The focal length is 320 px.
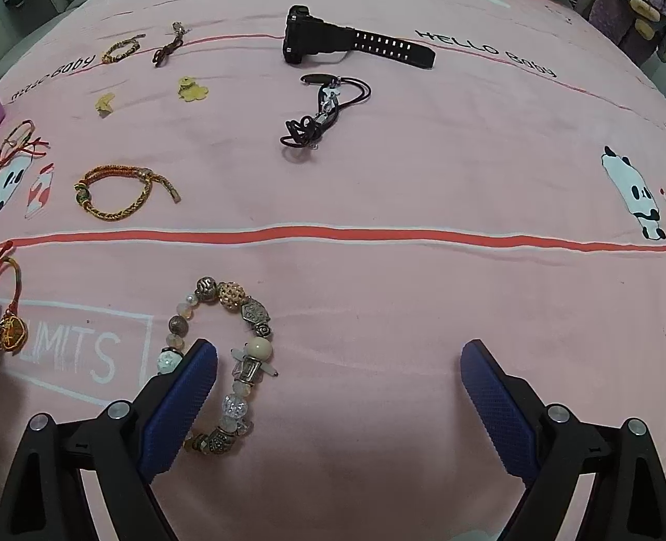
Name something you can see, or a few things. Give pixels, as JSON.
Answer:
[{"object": "chunky beaded bracelet", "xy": [240, 356]}]

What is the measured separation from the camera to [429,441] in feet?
0.371

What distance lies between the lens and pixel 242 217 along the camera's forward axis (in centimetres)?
15.2

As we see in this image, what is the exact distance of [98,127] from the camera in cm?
18.6

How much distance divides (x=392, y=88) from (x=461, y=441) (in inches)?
9.16

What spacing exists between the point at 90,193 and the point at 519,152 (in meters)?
0.292

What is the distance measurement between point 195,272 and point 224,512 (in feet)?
0.355

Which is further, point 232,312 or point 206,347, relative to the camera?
point 232,312

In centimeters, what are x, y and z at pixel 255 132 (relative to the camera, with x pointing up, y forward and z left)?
(8.4, 17.8, 4.7)

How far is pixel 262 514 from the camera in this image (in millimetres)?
98

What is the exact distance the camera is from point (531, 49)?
0.312m

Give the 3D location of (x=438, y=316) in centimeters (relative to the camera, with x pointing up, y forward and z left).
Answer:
(-2.1, 13.5, -4.6)

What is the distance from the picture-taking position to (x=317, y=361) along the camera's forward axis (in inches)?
4.94

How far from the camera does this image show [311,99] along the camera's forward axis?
0.644 feet

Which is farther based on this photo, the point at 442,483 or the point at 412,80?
the point at 412,80

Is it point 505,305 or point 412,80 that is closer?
point 505,305

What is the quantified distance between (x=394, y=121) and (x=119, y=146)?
0.190m

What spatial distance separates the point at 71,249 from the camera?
0.456ft
